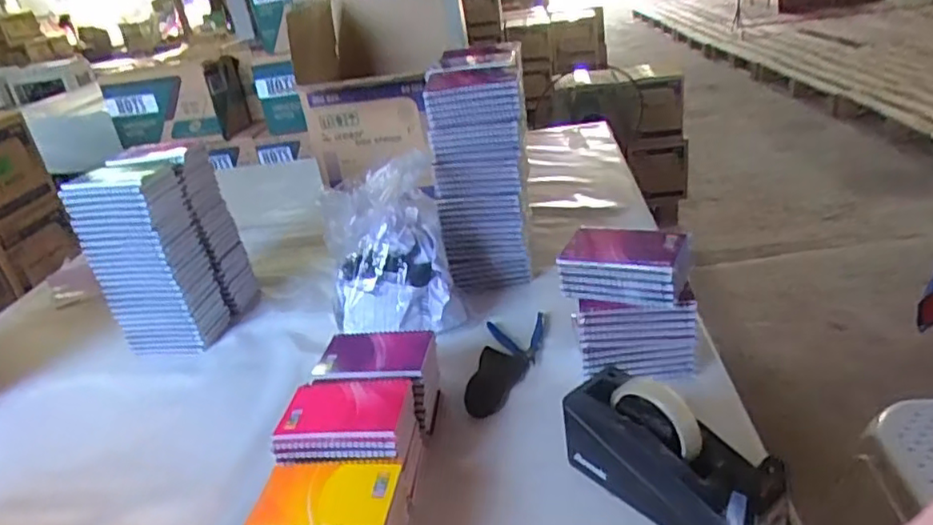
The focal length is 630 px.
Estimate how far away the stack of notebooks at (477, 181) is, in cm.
101.0
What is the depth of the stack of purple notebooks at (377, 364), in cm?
75.0
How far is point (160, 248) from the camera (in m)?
0.924
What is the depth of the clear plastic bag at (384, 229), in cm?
91.8
